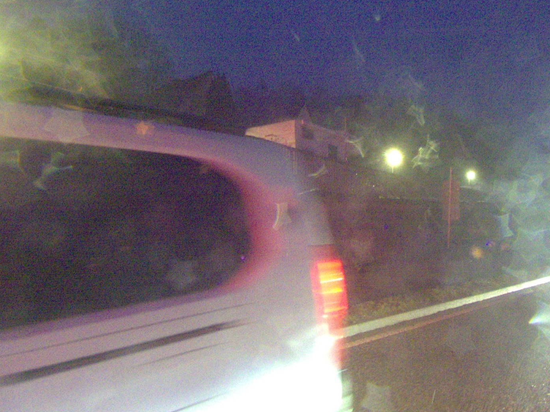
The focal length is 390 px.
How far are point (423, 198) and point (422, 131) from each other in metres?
50.0

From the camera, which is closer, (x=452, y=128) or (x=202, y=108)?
(x=202, y=108)

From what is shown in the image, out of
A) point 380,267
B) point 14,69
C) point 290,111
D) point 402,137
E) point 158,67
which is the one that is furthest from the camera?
point 402,137

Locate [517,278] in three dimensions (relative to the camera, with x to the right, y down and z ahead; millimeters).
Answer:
(5094, 1465, 7838)

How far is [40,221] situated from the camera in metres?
1.13

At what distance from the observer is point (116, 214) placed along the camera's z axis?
4.18 feet

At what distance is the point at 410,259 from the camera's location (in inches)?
489

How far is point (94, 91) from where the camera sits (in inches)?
53.0

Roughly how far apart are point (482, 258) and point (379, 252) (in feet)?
10.3

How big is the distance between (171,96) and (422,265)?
32.3ft

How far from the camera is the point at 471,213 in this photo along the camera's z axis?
27137 millimetres

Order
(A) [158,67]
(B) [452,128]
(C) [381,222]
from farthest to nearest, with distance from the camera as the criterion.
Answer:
1. (B) [452,128]
2. (C) [381,222]
3. (A) [158,67]

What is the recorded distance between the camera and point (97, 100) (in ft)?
4.44

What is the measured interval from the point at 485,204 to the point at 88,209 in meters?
36.0

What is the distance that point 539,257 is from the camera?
11628 millimetres

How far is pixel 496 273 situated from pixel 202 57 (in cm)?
922

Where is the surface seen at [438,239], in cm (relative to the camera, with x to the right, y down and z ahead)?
(817, 160, 1903)

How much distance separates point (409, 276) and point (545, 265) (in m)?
4.41

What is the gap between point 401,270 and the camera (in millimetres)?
9069

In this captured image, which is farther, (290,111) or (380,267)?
(380,267)

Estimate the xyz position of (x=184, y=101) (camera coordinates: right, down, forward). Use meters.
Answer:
(-0.32, -0.36, 1.44)

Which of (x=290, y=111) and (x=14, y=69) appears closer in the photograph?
(x=14, y=69)

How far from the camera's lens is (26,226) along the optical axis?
3.65 feet
